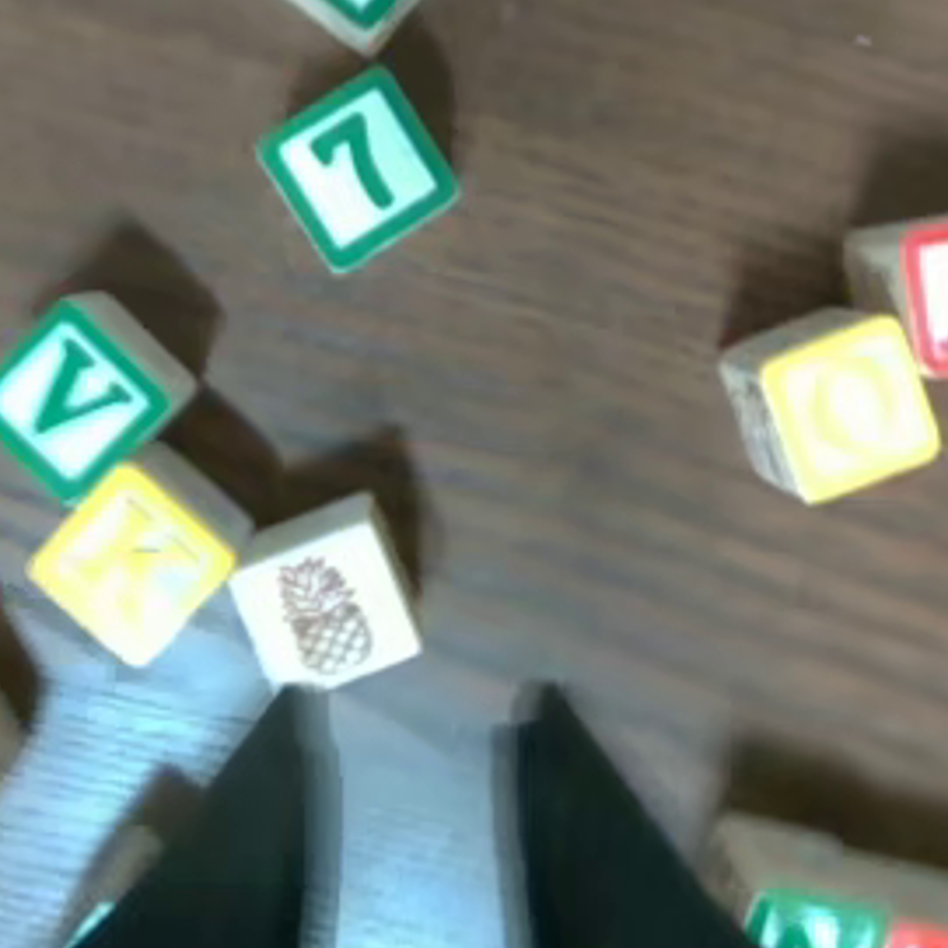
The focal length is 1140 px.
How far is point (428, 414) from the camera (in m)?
0.25
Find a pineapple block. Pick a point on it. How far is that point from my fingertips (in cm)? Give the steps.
Where the fingertips would meet: at (391, 746), depth: about 9.5 cm
Pineapple block: at (320, 589), depth: about 22.4 cm
Ahead = object depth - fingertip depth = 22.4 - 9.5 = 12.9 cm
Right of the fingertips: about -1.5 cm
Down from the fingertips: about 1.5 cm
Straight-line distance = sqrt(ahead^2 + right^2 + down^2) = sqrt(12.9^2 + (-1.5)^2 + 1.5^2) = 13.1 cm
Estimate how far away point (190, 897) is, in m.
0.07
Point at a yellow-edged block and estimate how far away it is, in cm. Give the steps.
Location: (141, 550)
Opposite edges: (86, 501), (201, 603)
Span in pixels = sqrt((201 - 86)^2 + (603 - 501)^2) = 154 px
Actual span: about 3.0 cm
Depth = focal length * actual span / span in pixels = 1140 * 3.0 / 154 = 22.2 cm
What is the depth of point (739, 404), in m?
0.25
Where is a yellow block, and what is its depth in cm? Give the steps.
Location: (841, 383)
Opposite edges: (824, 338), (874, 480)
Span in pixels = sqrt((874 - 824)^2 + (480 - 338)^2) = 151 px
Actual span: about 3.0 cm
Depth = focal length * actual span / span in pixels = 1140 * 3.0 / 151 = 22.6 cm
